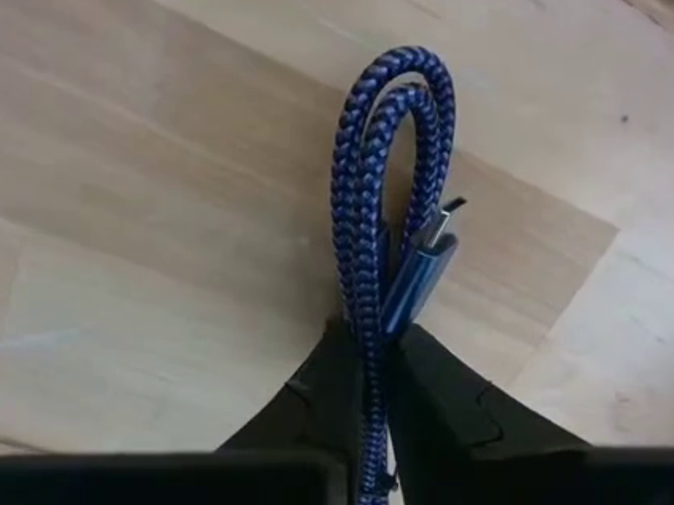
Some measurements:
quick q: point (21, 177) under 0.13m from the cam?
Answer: Yes
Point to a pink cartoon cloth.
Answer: No pink cartoon cloth visible
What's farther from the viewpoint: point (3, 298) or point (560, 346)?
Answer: point (560, 346)
